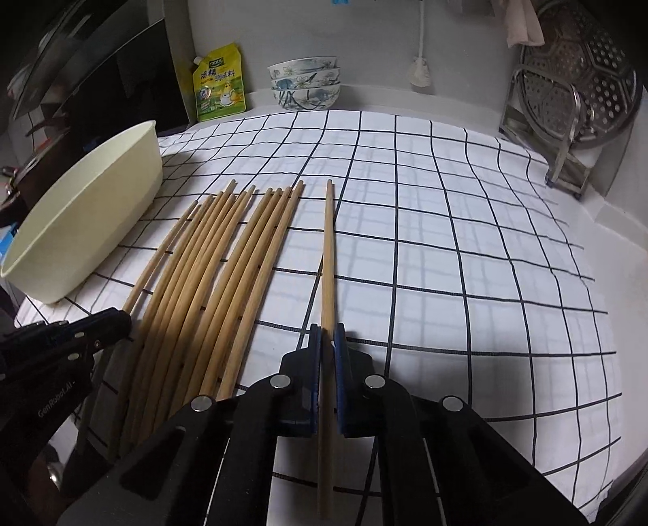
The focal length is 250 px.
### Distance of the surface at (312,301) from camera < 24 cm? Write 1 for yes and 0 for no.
1

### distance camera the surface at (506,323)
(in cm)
12.4 cm.

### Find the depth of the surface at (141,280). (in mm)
151 mm.

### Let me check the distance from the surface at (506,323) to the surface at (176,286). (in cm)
21.9 cm.

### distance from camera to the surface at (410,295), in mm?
142 mm.

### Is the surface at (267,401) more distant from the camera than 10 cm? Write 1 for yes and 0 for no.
0

